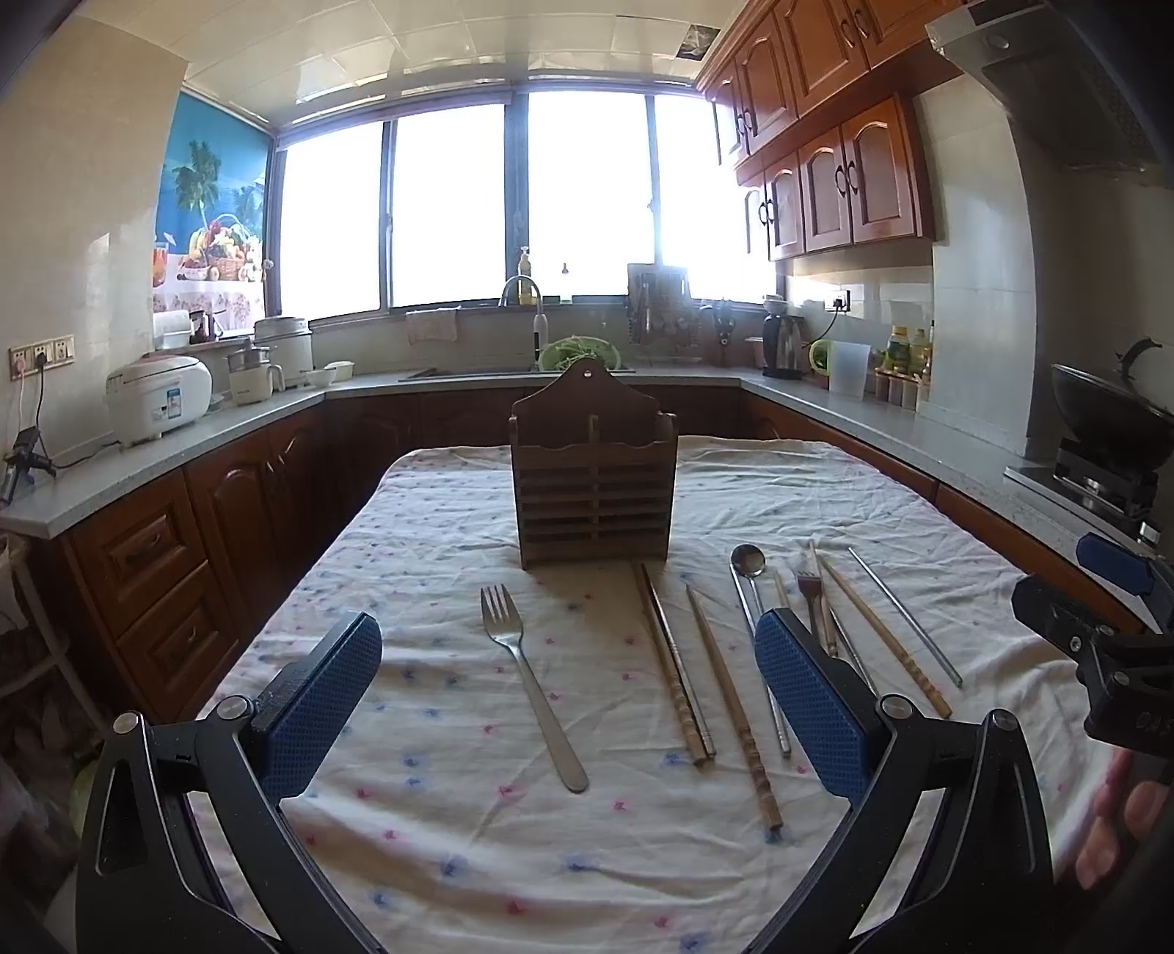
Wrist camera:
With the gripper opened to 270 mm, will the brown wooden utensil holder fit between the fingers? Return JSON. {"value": true}
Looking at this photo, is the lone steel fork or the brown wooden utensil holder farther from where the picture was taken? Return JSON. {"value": "brown wooden utensil holder"}
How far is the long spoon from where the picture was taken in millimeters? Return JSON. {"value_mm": 394}
